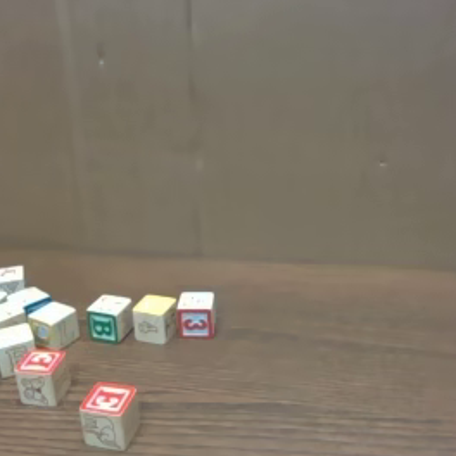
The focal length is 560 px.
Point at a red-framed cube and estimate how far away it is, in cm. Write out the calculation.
Pixel: (109, 415)
Edge pixels: (109, 382), (109, 449)
Apparent span = 449 − 382 = 67 px
True span ≈ 4.4 cm
Distance = focal length × true span / apparent span = 560 × 4.4 / 67 = 36.8 cm
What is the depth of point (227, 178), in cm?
60.7
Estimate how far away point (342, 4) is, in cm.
51.1
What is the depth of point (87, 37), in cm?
58.0
